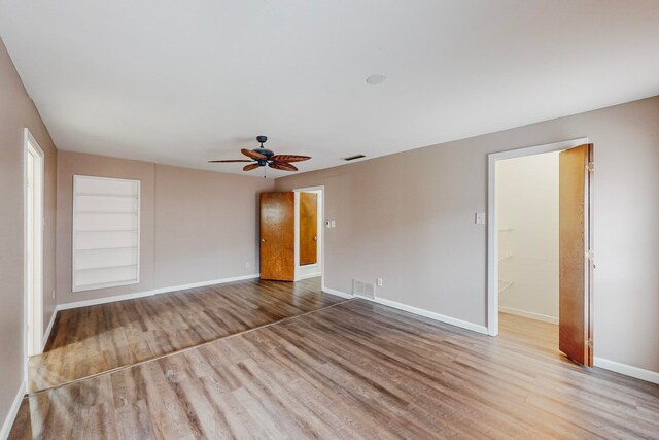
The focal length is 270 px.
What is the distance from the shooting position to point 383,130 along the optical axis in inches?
125

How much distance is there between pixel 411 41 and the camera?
5.22 ft

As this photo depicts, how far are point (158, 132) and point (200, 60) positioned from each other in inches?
75.2

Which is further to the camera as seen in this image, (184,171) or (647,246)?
(184,171)

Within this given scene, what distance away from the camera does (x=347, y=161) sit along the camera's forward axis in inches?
187

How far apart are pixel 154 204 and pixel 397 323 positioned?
4.66 m

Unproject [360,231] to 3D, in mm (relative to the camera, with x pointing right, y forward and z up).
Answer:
(547, 4684, -197)

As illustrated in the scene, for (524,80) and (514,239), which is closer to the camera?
(524,80)

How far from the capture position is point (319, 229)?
7.20m

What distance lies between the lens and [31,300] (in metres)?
2.82

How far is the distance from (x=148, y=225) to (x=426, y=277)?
484cm

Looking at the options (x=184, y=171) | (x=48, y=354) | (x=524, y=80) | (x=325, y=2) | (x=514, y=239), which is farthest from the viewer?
(x=184, y=171)

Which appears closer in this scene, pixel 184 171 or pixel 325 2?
pixel 325 2

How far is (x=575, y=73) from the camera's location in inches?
77.1

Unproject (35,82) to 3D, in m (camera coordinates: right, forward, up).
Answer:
(-2.25, 2.06, 1.05)

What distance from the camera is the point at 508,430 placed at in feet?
5.86

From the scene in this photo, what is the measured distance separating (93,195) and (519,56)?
5.77 m

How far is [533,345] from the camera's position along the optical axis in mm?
3012

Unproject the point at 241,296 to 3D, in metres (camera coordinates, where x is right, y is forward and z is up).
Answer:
(-1.60, 4.89, -1.39)

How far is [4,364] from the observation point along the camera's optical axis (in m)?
1.71

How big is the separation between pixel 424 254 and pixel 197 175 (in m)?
4.59

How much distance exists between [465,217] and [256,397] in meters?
3.03

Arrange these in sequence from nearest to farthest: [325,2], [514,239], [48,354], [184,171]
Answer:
[325,2], [48,354], [514,239], [184,171]
